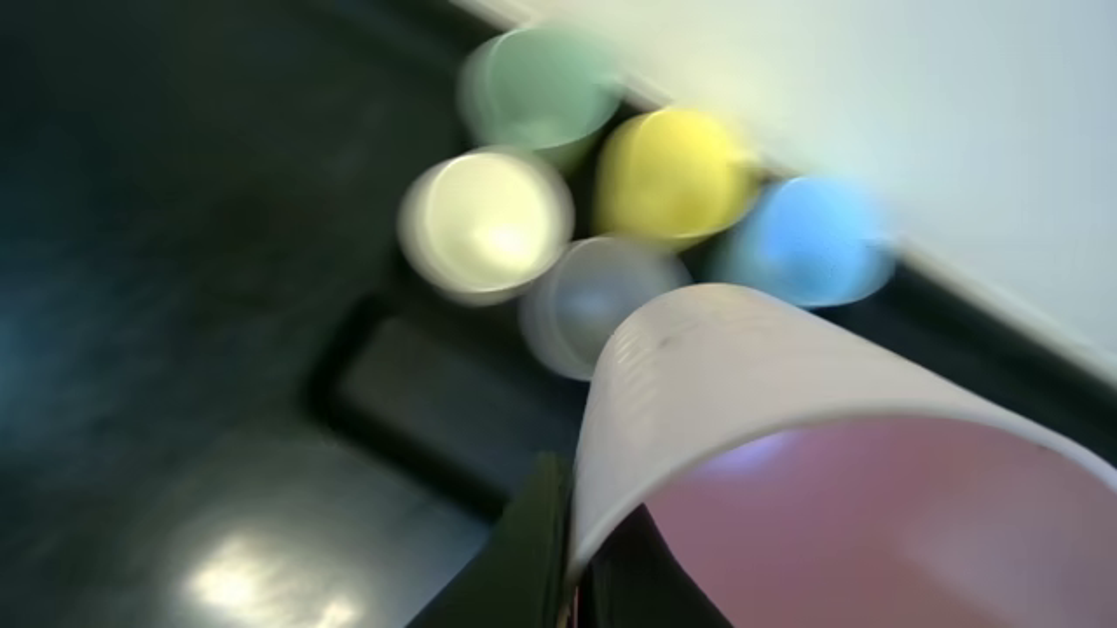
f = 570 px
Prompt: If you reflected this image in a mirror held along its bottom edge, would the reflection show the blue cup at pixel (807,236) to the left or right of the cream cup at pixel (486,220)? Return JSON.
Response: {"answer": "right"}

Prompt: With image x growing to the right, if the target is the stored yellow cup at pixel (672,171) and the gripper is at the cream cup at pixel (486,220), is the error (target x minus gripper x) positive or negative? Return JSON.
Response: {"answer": "positive"}

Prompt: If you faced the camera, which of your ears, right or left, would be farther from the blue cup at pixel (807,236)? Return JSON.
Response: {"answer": "right"}

